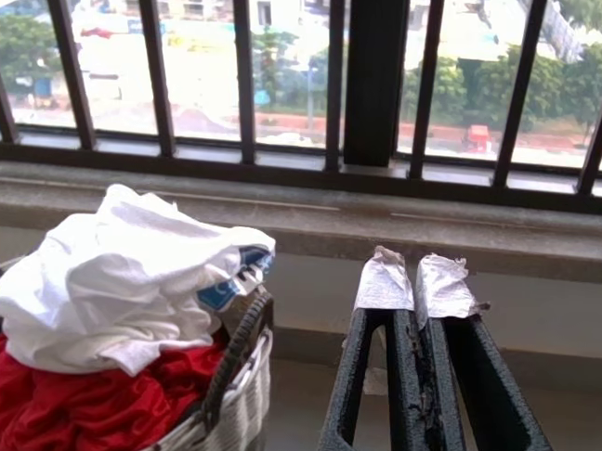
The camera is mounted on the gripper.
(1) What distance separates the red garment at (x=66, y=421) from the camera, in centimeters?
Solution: 52.7
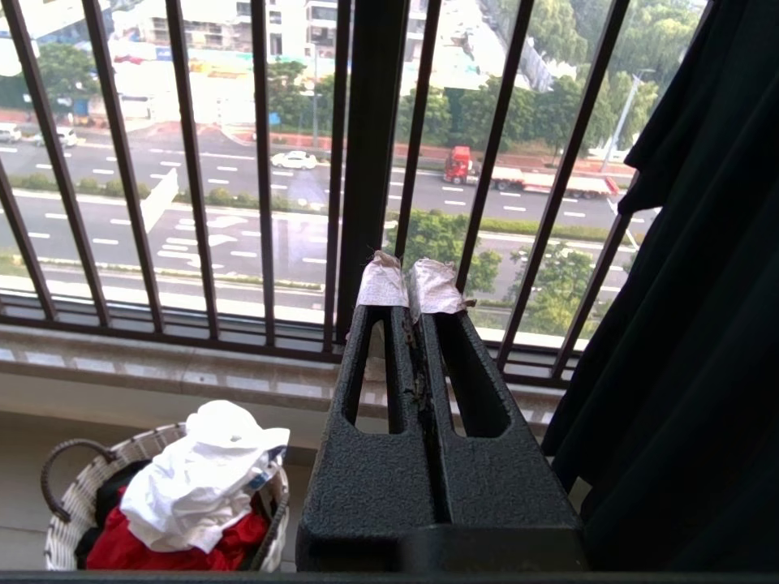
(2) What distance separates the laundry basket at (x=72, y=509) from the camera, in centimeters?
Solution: 89.5
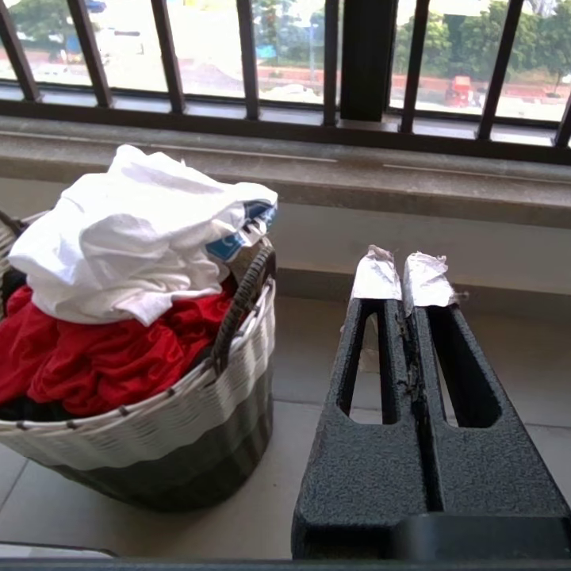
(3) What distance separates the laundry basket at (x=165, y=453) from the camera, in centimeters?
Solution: 56.6
